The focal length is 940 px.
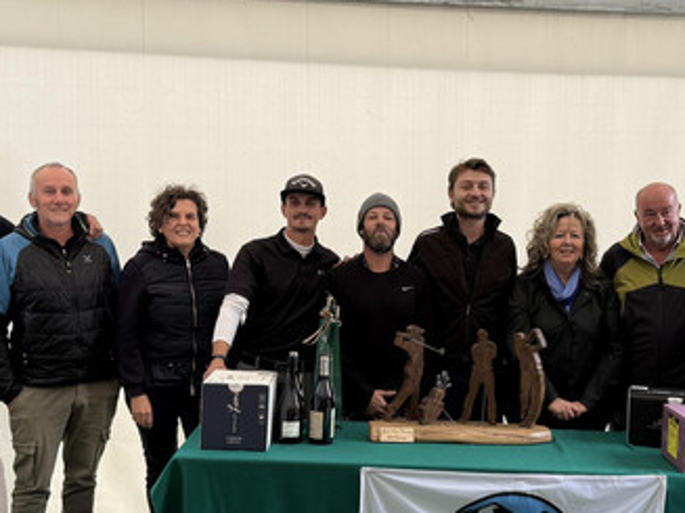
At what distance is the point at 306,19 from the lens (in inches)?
162

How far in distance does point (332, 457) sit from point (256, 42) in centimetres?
205

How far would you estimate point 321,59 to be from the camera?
4.13m

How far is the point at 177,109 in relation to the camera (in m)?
4.14

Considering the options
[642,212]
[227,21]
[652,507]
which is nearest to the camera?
[652,507]

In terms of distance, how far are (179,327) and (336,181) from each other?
1.05 m

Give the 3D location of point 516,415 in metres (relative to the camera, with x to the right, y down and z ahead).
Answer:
(0.63, 0.58, 3.35)

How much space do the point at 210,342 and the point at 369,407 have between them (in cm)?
67

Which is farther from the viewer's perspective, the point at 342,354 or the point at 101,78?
the point at 101,78

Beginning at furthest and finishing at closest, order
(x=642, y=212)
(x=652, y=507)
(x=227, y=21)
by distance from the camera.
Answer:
(x=227, y=21), (x=642, y=212), (x=652, y=507)

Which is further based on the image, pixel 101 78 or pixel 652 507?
pixel 101 78

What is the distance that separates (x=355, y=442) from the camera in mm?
2983

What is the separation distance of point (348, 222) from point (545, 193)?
892mm

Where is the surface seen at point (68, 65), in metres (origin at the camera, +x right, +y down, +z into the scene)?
(-1.15, -0.80, 4.11)

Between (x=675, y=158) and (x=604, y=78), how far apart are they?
1.58 ft

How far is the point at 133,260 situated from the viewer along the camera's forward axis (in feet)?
11.6

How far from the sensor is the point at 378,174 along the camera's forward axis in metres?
4.16

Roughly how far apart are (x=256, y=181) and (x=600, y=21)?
1.67 m

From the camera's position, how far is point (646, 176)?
413cm

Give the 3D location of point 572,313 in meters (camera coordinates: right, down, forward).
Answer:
(0.82, 0.20, 3.26)

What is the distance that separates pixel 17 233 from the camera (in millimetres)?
3451

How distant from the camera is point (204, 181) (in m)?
4.14
